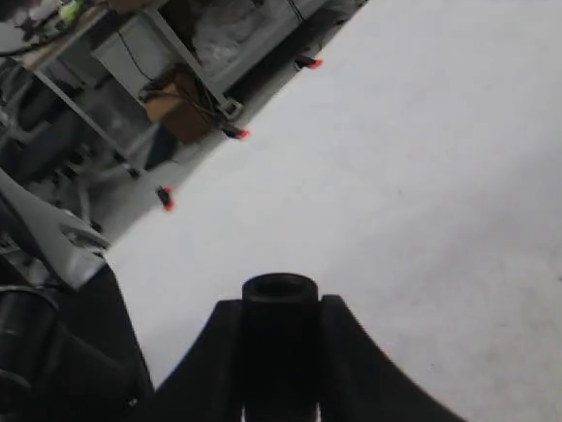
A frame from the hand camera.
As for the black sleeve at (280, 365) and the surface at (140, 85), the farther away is the surface at (140, 85).
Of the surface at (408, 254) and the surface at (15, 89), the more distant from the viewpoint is the surface at (15, 89).
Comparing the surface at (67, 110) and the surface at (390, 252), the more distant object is the surface at (67, 110).
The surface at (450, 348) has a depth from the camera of 345 millimetres.
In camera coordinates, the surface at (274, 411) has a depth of 109 millimetres.
